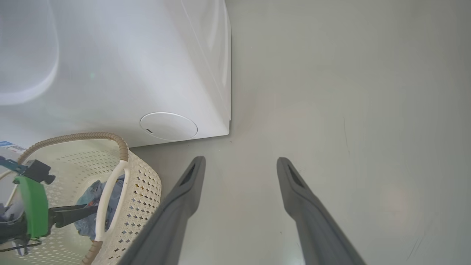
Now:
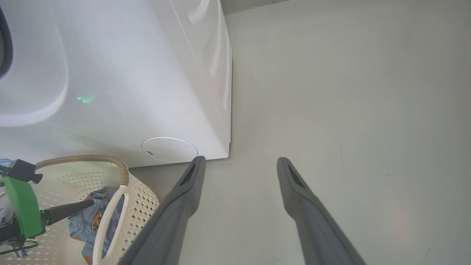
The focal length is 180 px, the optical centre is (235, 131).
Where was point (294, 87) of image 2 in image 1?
[296, 62]
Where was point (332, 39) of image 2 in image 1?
[336, 12]
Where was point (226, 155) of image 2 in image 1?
[227, 132]
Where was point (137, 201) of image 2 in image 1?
[138, 178]
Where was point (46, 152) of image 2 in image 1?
[43, 133]
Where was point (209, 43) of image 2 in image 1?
[207, 12]
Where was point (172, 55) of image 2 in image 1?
[167, 17]
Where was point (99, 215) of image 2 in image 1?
[101, 193]
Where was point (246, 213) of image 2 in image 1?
[247, 188]
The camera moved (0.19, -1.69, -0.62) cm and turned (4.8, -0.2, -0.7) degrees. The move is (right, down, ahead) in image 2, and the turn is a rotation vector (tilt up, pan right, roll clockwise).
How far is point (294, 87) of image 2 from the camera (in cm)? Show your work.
In image 1: (296, 62)
Lens distortion: small
With the camera's turn undone = (296, 62) rotated by (-4.8, 0.2, 0.7) degrees = (296, 79)
Parallax in y = 79 - 87 = -8 px, too small to triangulate
Estimated depth ≈ 46.7 cm
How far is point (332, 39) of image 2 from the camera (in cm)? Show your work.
In image 1: (336, 12)
Lens distortion: small
With the camera's turn undone = (336, 12) rotated by (-4.8, 0.2, 0.7) degrees = (333, 34)
Parallax in y = 34 - 39 = -5 px, too small to triangulate
Estimated depth ≈ 53.2 cm
